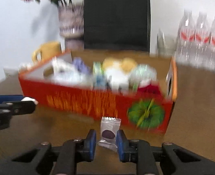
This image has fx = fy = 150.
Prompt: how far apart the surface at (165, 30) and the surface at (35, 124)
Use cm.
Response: Approx. 58.2cm.

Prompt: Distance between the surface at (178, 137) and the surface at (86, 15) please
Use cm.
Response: Approx. 53.3cm.

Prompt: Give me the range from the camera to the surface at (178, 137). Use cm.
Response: Approx. 22.9cm.

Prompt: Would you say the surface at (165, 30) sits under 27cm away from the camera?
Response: Nope.

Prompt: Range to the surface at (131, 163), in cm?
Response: Approx. 19.2cm.

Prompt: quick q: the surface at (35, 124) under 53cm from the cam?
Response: Yep.

